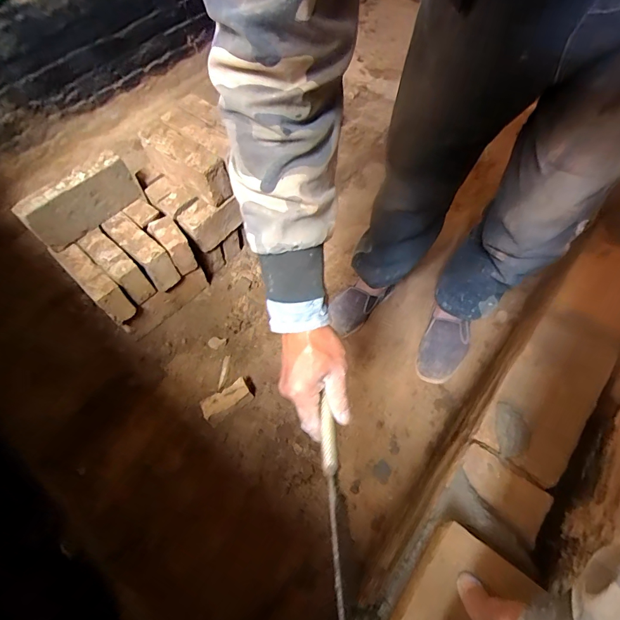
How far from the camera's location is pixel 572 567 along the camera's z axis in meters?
0.384

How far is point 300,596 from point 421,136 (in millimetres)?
811

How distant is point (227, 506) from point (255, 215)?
63.8 centimetres

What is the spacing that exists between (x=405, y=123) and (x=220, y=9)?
15.89 inches

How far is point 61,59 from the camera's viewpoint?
4.748ft

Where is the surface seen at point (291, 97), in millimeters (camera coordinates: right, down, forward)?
(-15, -176, 316)

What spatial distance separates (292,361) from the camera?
41.1 centimetres

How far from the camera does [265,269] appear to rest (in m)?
0.403

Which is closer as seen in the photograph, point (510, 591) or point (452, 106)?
point (510, 591)

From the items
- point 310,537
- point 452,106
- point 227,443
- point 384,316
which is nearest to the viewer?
point 452,106

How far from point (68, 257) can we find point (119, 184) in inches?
8.57

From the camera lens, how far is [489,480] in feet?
1.517

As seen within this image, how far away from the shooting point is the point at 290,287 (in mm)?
401

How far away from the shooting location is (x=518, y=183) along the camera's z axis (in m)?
0.523

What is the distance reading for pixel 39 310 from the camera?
1049 mm

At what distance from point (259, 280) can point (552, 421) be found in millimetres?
783

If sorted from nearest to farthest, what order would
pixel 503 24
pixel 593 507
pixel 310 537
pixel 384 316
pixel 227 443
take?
pixel 593 507, pixel 503 24, pixel 310 537, pixel 227 443, pixel 384 316

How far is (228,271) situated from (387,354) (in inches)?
20.46

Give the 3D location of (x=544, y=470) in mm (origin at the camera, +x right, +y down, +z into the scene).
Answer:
(290, 199, 471)

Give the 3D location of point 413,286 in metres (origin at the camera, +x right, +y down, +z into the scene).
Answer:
(0.289, -0.066, 1.062)

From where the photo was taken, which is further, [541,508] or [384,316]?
[384,316]

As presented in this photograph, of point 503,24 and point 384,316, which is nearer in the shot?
point 503,24

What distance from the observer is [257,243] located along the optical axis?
384 millimetres
